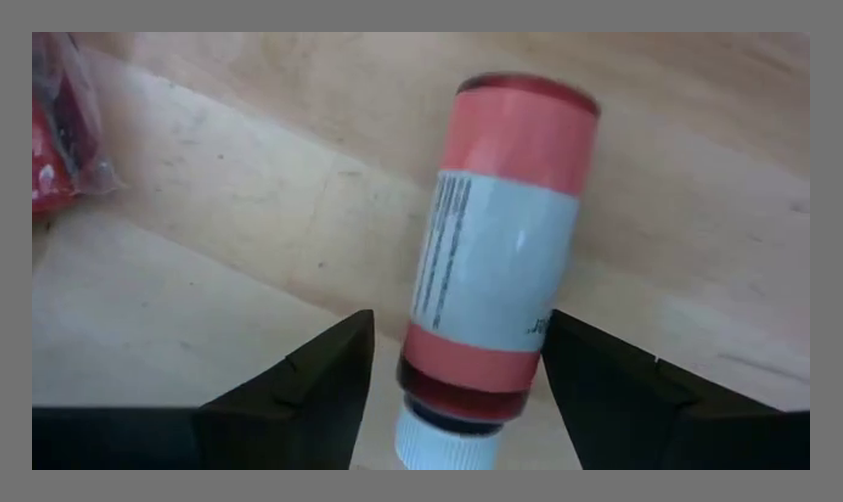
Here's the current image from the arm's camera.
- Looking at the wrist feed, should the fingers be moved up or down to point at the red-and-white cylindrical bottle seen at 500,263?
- Up
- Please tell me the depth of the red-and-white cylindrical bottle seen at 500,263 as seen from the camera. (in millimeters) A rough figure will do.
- 85 mm
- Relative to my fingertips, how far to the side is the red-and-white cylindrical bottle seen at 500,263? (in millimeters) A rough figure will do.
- Right 6 mm
